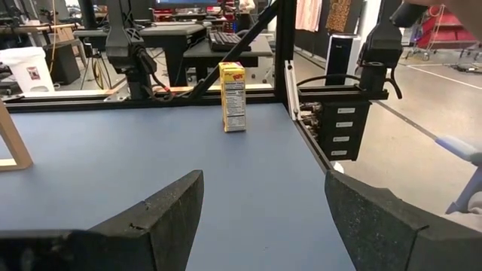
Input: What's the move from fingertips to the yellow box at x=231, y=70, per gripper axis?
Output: left 3 cm, then up 2 cm, then forward 34 cm
